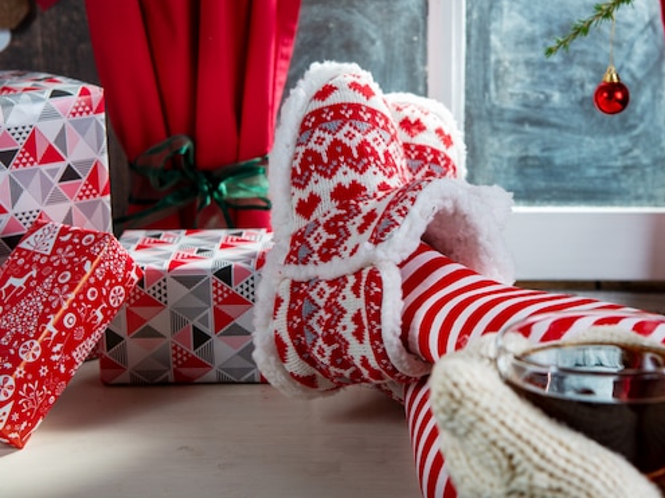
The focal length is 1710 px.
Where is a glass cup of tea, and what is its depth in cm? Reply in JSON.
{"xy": [614, 377], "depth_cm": 85.3}
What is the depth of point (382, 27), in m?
1.71
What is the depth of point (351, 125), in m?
1.28
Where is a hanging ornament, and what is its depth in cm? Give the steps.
Pixel: (611, 86)
Edge pixels: (610, 113), (614, 18)
Apparent size = √((614 - 610)² + (113 - 18)²) = 95 px
Actual size ≈ 8.3 cm
Distance = focal length · actual size / apparent size = 1710 · 8.3 / 95 = 149.4 cm
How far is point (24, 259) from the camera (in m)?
1.24
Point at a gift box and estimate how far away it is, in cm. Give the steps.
Pixel: (187, 309)
Edge pixels: (136, 383), (242, 230)
Apparent size = √((242 - 136)² + (383 - 230)²) = 186 px
Actual size ≈ 14.2 cm
Distance = focal length · actual size / apparent size = 1710 · 14.2 / 186 = 130.5 cm
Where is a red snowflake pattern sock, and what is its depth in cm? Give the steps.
Pixel: (359, 230)
Edge pixels: (316, 393), (394, 95)
Apparent size = √((394 - 316)² + (393 - 95)²) = 308 px
Actual size ≈ 22.1 cm
Distance = focal length · actual size / apparent size = 1710 · 22.1 / 308 = 122.7 cm
